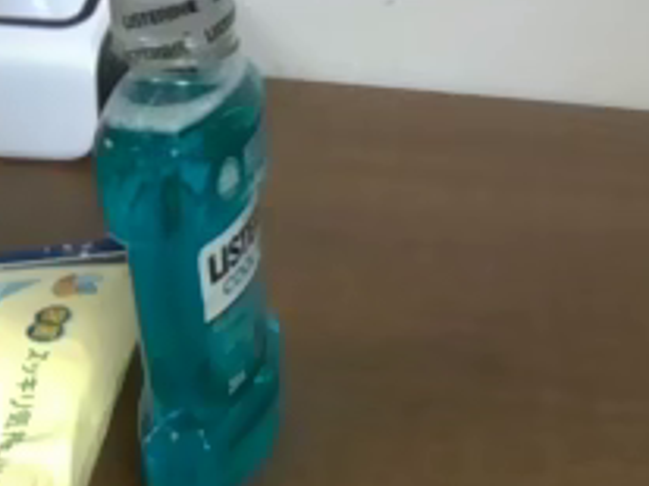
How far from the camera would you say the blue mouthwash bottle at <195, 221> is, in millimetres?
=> Somewhere near 286 mm.
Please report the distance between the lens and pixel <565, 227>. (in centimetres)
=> I'd estimate 48.9 cm.
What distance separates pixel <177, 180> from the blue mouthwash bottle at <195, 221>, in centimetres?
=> I'd say 1.4 cm.
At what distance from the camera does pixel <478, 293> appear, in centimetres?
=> Looks like 44.1 cm.
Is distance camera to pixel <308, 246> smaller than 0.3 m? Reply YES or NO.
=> NO
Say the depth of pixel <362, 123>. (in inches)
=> Maybe 23.4 in.
